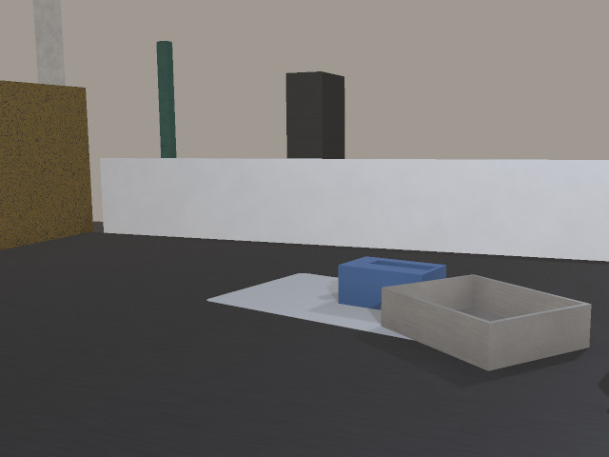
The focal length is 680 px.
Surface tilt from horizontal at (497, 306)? 90 deg
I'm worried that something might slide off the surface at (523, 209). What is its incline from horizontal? 90 deg
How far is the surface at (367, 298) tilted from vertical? 0 deg
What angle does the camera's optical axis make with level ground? 8 deg
